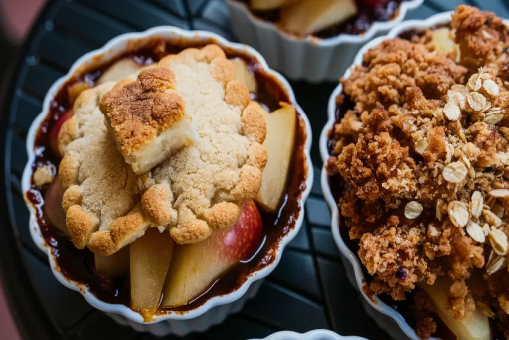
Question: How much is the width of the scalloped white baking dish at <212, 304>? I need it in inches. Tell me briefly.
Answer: 4.0 inches wide.

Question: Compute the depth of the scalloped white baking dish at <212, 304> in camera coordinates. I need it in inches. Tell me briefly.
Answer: Looks like 10.4 inches.

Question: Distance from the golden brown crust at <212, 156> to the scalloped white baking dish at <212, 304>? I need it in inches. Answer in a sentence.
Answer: That's roughly 2.0 inches.

